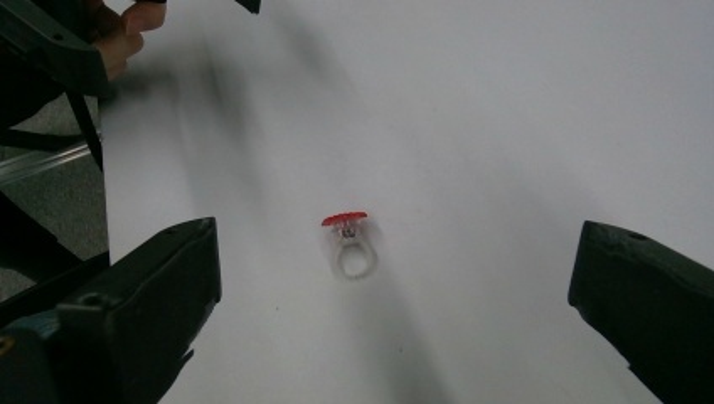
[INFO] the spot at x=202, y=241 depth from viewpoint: 2.9 in
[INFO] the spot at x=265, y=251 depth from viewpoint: 8.1 in
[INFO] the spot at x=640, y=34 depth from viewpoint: 9.6 in
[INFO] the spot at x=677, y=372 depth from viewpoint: 2.5 in
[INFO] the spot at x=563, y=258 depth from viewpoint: 7.2 in
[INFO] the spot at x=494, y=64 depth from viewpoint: 9.8 in
